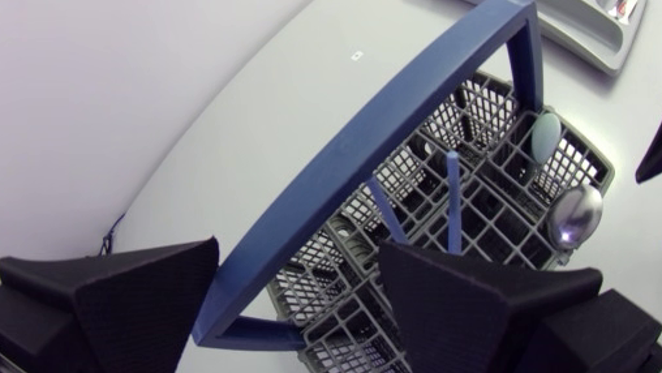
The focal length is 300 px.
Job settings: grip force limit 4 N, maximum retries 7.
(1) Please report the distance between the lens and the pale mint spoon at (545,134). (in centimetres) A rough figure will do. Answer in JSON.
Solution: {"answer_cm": 13}
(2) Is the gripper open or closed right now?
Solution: The gripper is open, with a wide gap between its two black fingers.
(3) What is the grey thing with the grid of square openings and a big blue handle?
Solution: It looks like a dishwasher cutlery basket.
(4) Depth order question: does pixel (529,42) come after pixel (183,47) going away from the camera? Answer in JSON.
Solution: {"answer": false}
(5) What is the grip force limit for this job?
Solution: 4 N
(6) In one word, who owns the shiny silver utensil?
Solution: Unknown
